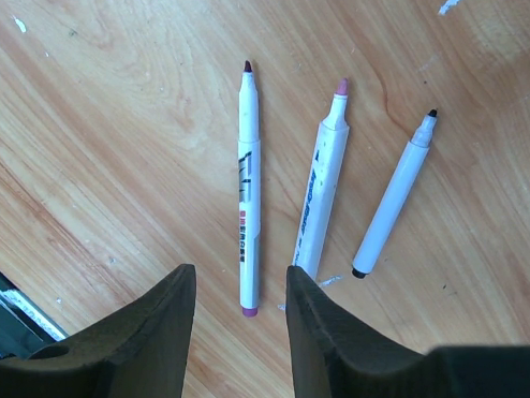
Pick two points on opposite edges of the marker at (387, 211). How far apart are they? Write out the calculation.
True size: about 8.4 cm
Edges: (358, 276), (435, 110)
Size in the image = sqrt((435 - 358)^2 + (276 - 110)^2) = 183 px
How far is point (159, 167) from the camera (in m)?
0.208
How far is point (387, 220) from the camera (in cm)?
18.8
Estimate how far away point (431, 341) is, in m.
0.226
